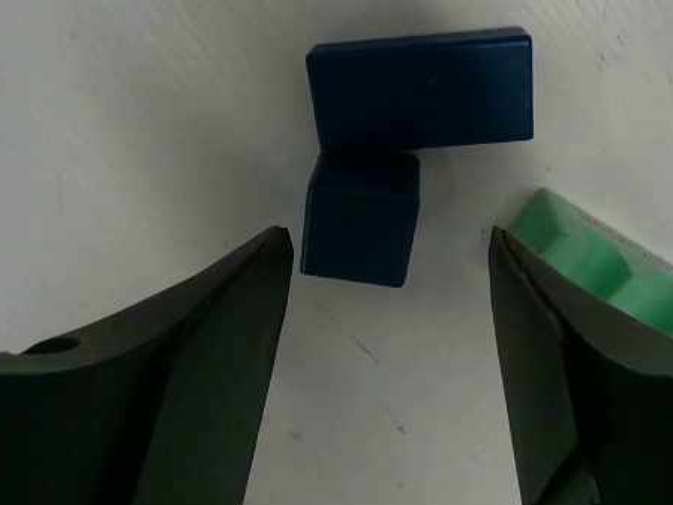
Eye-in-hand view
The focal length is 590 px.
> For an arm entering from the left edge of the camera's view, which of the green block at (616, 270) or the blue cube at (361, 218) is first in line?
the blue cube
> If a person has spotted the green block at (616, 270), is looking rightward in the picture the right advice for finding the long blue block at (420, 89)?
no
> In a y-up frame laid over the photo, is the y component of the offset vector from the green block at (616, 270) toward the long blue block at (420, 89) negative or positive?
positive
